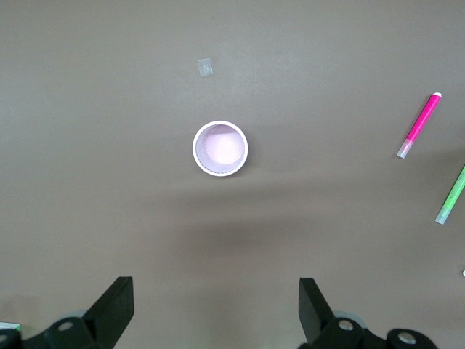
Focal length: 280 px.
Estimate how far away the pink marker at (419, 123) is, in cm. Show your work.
True size ≈ 13.2 cm
Edge pixels: (400, 156), (439, 92)
Apparent size = √((439 - 400)² + (156 - 92)²) = 75 px
Distance from the camera = focal length × true size / apparent size = 280 × 13.2 / 75 = 49.3 cm
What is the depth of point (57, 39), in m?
0.529
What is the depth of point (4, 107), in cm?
55.5
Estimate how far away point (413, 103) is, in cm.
52.5
